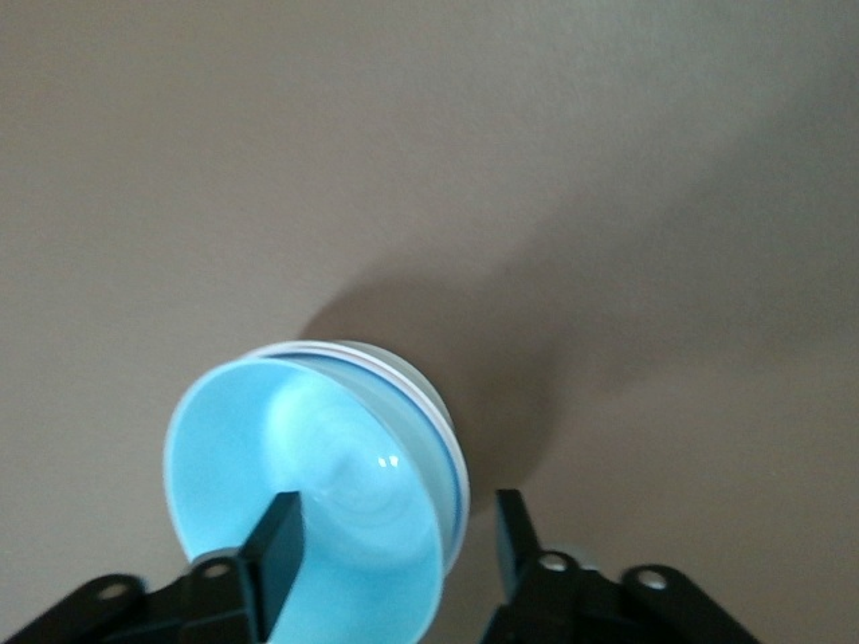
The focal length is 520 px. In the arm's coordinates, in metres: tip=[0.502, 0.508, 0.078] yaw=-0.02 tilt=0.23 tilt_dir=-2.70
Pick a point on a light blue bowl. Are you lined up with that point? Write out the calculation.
Light blue bowl: at (312, 423)
Going straight down, the gripper lands at: (439, 422)
Gap right in the image ≈ -0.053 m
Gap up in the image ≈ 0.003 m
Image right, in the arm's axes = (cos(yaw), sin(yaw)) = (cos(-0.02), sin(-0.02)) = (1.000, -0.020)
Image up, in the arm's axes = (-sin(yaw), cos(yaw)) = (0.020, 1.000)
Move = gap right × image right + gap up × image up = -0.053 × (1.000, -0.020) + 0.003 × (0.020, 1.000) = (-0.053, 0.004) m
New position = tip + move = (0.502, 0.508) + (-0.053, 0.004) = (0.449, 0.512) m
Distance to move = √((-0.053)² + 0.004²) = 0.053 m
Lined up (within 0.02 m)? 0.053 ≥ 0.02, so no
